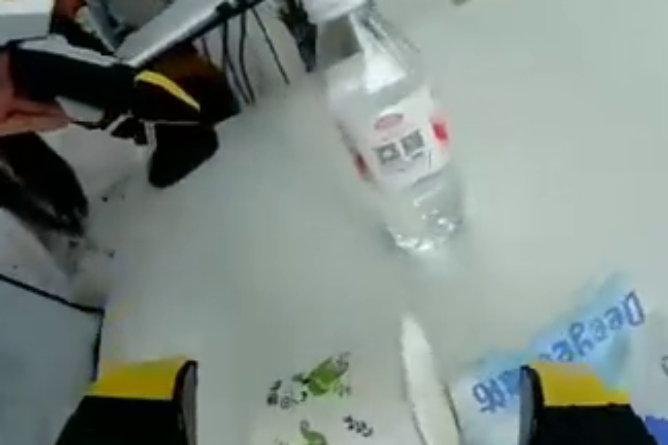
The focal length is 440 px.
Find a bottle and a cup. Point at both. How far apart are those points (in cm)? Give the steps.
Bottle: pixel (388, 118), depth ≈ 20.5 cm
Cup: pixel (365, 417), depth ≈ 14.5 cm
Offset in the image plane ≈ 11.8 cm
Depth offset = 20.5 - 14.5 = 6.0 cm
Straight-line distance = √(offset in the image plane² + depth offset²) = √(11.8² + 6.0²) = 13.2 cm
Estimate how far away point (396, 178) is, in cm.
22.7
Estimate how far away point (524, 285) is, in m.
0.227
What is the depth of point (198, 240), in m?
0.378
